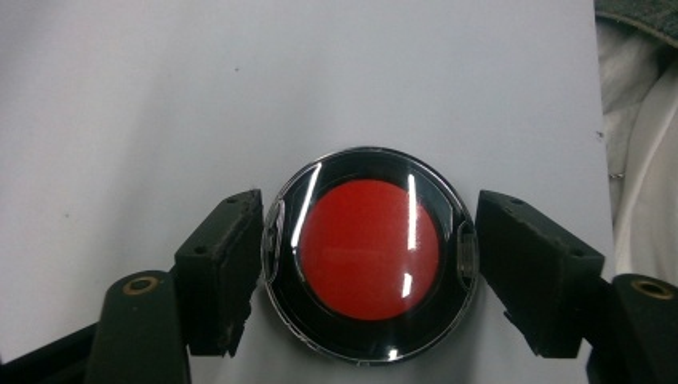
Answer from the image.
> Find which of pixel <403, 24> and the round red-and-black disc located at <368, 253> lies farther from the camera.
pixel <403, 24>
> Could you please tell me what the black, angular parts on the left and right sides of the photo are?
Robot gripper fingers
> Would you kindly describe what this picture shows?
Two black gripper fingers are on either side of a round black item with a red centre and a shiny clear cover, above a plain white surface.
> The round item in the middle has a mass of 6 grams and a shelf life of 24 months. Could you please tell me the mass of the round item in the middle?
6 grams
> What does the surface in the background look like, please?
Plain white and flat
